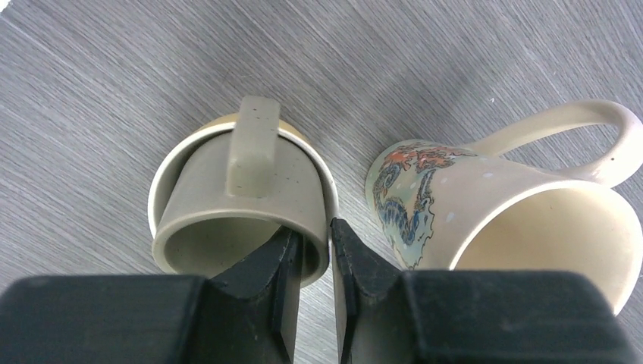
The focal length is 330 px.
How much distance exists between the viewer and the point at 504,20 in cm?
23.5

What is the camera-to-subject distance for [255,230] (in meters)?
0.156

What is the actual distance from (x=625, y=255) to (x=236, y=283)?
0.163 meters

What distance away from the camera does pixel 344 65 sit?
8.92 inches

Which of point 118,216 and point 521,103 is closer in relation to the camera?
point 118,216

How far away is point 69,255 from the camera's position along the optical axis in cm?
23.7

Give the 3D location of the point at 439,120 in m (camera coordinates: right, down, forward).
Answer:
(0.091, -0.048, 0.251)

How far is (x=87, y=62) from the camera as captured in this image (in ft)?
0.660

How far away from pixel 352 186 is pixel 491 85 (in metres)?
0.131

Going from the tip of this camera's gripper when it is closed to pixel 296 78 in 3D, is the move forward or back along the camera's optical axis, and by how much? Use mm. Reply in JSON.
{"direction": "forward", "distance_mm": 75}

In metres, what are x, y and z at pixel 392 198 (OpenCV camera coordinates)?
(0.042, 0.008, 0.192)

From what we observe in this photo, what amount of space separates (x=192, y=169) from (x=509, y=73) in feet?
0.797

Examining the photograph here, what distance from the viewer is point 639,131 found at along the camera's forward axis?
0.138 m

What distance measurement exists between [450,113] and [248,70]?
15.3cm

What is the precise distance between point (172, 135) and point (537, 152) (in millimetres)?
289

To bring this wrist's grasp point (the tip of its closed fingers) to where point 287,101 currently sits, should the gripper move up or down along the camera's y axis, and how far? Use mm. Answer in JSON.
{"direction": "up", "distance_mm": 75}

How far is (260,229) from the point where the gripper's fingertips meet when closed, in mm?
28

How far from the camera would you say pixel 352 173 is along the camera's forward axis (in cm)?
25.2

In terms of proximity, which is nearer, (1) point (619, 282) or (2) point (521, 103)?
(1) point (619, 282)

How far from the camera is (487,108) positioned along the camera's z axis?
0.833ft

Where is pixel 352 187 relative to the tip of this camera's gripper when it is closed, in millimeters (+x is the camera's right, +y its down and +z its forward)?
(27, -15, 107)

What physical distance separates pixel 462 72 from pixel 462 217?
0.156 metres

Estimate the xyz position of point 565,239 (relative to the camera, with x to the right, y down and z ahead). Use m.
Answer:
(0.123, 0.028, 0.164)

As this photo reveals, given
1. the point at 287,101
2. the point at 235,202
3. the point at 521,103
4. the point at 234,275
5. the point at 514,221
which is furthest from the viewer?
the point at 521,103

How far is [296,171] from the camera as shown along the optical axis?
0.127 meters

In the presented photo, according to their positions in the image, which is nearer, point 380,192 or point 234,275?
point 234,275

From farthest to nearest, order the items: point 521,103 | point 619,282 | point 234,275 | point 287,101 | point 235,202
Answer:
point 521,103, point 287,101, point 619,282, point 235,202, point 234,275
